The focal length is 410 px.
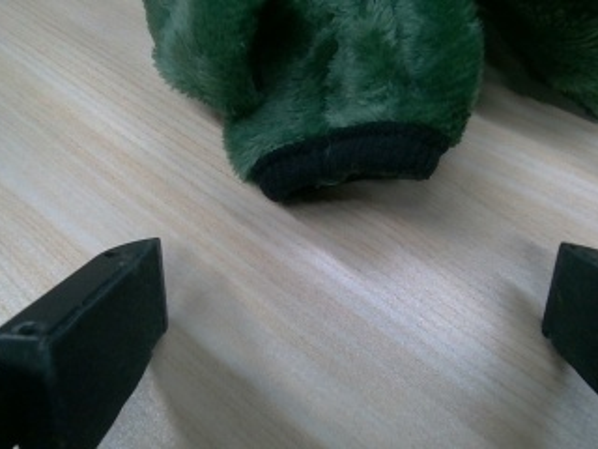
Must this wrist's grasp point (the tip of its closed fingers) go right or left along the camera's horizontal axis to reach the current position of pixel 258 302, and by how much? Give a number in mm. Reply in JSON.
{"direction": "left", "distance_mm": 23}

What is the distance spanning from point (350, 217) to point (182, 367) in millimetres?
57

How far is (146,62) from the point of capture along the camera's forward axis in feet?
0.47

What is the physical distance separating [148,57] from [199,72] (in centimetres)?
6.5

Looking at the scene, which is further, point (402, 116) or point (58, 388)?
point (402, 116)

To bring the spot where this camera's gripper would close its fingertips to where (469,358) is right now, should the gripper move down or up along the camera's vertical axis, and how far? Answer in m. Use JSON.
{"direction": "down", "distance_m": 0.025}

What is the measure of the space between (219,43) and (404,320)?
75mm

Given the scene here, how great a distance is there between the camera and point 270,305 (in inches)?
3.99

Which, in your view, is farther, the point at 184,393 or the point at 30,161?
the point at 30,161

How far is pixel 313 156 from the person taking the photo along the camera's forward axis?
0.09m

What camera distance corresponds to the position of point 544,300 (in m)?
0.10

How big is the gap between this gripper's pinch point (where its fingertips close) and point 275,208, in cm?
2.2

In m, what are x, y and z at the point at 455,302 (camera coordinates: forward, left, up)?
(0.100, -0.039, -0.019)

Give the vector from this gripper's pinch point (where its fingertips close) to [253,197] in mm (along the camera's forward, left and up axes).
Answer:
(4, 26, 14)

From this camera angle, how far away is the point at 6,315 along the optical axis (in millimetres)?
102

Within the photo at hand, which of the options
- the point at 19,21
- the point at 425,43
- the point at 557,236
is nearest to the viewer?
the point at 425,43

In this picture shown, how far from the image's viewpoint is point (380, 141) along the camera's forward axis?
87 mm

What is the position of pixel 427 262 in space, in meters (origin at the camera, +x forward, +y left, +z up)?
(0.105, -0.033, -0.010)

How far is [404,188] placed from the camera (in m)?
0.12

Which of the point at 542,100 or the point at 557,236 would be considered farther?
the point at 542,100

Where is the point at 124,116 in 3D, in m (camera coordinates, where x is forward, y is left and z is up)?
(0.131, 0.055, 0.034)

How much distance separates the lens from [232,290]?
0.339 feet

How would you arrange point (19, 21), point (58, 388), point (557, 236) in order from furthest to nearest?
point (19, 21)
point (557, 236)
point (58, 388)

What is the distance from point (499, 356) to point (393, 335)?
0.03m

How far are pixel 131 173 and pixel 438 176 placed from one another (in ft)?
0.29

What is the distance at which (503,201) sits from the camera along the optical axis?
0.11 metres

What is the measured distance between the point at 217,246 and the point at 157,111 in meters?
0.05
